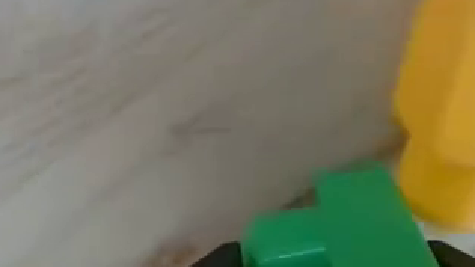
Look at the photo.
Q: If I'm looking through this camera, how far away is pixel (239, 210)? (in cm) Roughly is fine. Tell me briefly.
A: About 15 cm.
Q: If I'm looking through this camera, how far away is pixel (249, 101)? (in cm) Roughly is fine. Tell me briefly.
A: About 14 cm.
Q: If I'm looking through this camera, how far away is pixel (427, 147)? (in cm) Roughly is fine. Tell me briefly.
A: About 11 cm.
